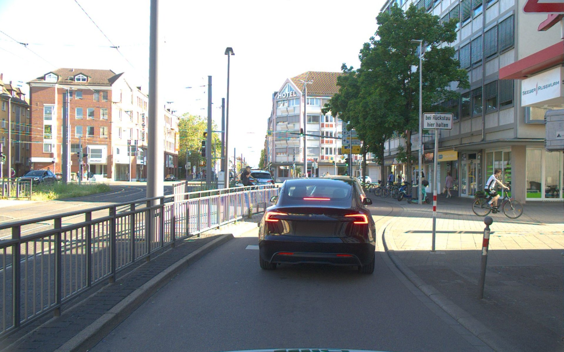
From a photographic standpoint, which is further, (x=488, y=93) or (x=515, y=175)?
(x=488, y=93)

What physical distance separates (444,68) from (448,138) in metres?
7.44

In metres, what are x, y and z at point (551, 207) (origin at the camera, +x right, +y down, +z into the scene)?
(12.81, 1.58, 22.95)

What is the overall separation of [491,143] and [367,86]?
362 inches

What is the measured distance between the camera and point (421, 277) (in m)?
7.11

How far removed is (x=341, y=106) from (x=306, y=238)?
31.5 metres

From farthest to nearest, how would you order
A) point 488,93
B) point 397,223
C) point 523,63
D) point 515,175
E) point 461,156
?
point 461,156 > point 488,93 > point 515,175 > point 397,223 > point 523,63

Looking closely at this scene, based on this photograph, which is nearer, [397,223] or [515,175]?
[397,223]

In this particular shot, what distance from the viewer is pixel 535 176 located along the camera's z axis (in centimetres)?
2941

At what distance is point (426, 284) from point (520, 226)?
30.5 ft

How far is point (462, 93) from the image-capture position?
3240 cm

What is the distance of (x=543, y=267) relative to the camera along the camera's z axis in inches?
301

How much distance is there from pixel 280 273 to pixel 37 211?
13.4 metres

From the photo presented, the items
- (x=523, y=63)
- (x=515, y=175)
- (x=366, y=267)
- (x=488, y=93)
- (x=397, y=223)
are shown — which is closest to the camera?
(x=366, y=267)

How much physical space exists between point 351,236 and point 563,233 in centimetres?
879

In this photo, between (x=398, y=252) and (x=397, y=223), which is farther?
(x=397, y=223)

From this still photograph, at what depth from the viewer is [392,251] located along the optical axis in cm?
942

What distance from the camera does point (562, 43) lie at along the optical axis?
7.71 m

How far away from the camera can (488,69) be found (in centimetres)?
2893

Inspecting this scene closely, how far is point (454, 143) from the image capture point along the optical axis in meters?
34.1

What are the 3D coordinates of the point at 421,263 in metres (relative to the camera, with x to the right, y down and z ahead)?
(2.33, 1.49, 8.20)

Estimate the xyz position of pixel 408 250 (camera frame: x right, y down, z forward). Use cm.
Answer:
(245, 149, 951)

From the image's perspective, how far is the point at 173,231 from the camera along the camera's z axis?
28.7 feet
